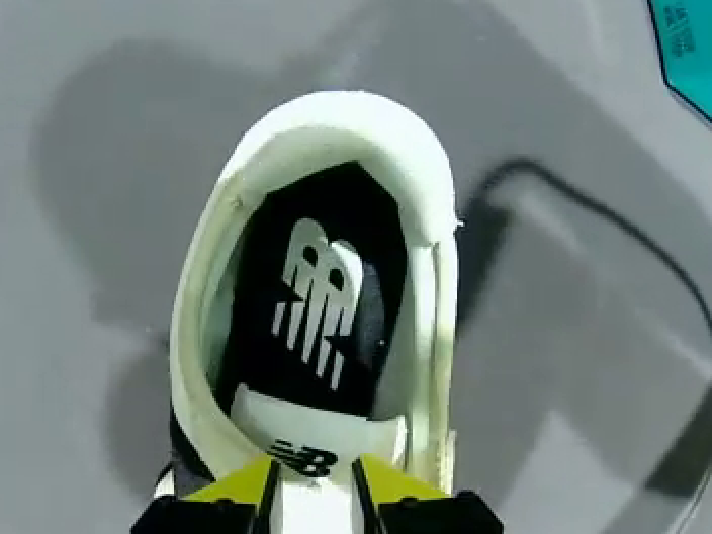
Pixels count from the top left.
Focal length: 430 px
> In this photo, does the spot at pixel (306, 27) lie less than 90 millimetres from the point the shot was taken from? Reply YES or NO.
NO
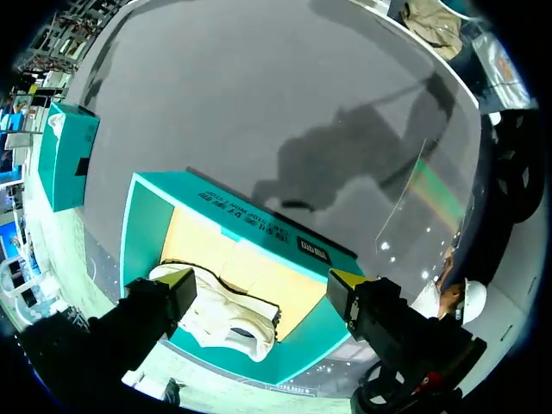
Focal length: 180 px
> In this photo, does the spot at pixel (298, 290) lie less than 200 millimetres from the point the shot was taken from? Reply YES or NO.
NO
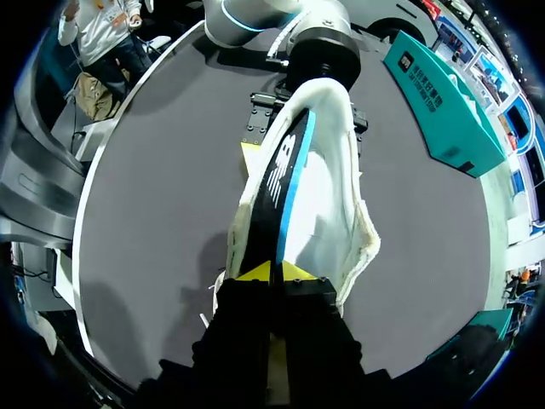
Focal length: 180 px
> In this photo, does the spot at pixel (189, 150) lie less than 400 millimetres from the point the shot was taken from? Reply YES or NO.
YES
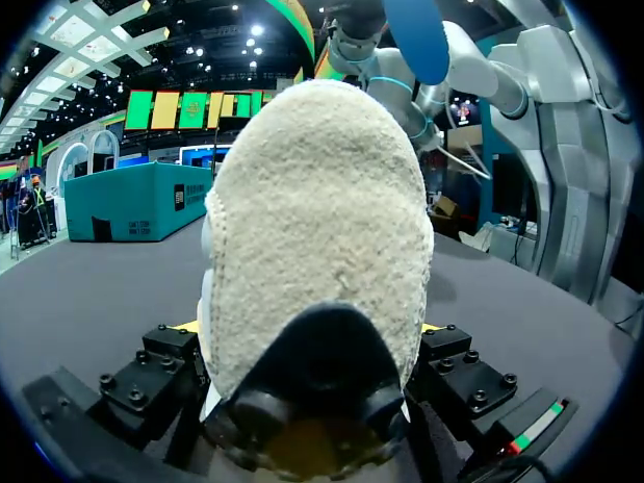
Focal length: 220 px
> In this photo, does the shoe located at (318, 198) lie less than 75 millimetres from the point the shot was taken from? Reply YES or NO.
YES
